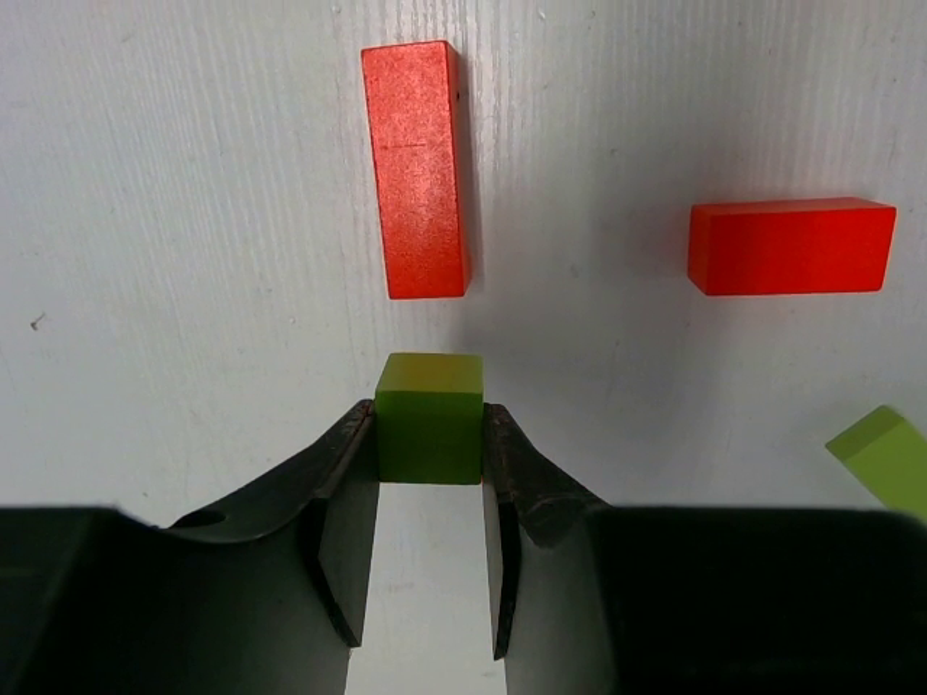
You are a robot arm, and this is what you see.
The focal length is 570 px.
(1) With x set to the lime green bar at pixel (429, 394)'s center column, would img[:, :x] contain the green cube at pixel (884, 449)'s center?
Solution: no
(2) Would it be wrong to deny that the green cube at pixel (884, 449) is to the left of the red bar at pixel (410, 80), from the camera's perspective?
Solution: no
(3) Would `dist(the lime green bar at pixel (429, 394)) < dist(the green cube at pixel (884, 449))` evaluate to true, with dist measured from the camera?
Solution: yes
